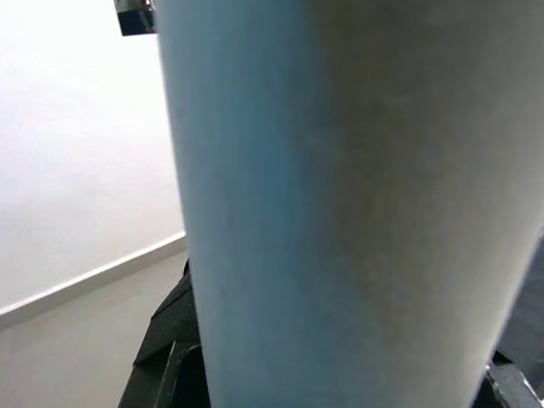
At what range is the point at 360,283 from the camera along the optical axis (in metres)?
0.051

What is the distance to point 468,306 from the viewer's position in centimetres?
5.5

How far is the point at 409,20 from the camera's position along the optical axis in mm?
42

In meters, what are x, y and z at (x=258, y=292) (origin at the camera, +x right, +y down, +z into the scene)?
(-0.002, 0.014, 0.055)

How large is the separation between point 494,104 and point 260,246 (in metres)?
0.037

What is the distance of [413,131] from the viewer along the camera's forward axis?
0.149 ft

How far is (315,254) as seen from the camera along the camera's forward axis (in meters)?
0.050

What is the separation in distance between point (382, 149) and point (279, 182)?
14 mm

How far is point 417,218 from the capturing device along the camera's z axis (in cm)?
4.8

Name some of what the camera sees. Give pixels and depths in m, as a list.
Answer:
- blue leg (341, 203): 0.048 m

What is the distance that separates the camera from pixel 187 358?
0.066 metres

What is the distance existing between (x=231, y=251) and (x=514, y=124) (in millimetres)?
43

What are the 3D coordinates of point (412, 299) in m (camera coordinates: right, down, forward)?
(0.021, 0.014, 0.052)

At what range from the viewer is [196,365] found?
6.6 centimetres

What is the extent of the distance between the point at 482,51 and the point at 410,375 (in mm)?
49
